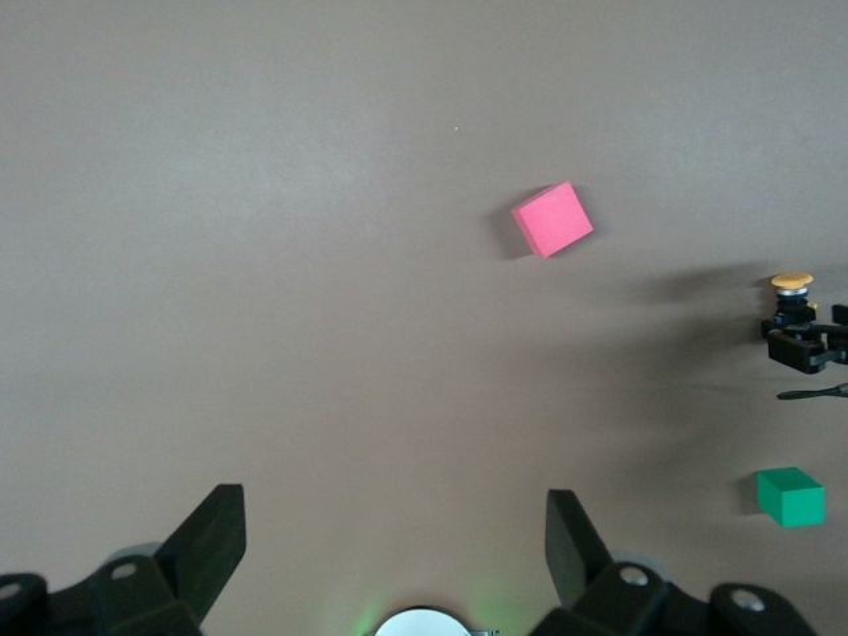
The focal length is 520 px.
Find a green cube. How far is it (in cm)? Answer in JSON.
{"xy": [790, 496], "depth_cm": 61.1}
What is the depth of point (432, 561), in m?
0.700
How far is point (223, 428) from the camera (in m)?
0.667
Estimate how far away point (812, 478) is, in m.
0.660
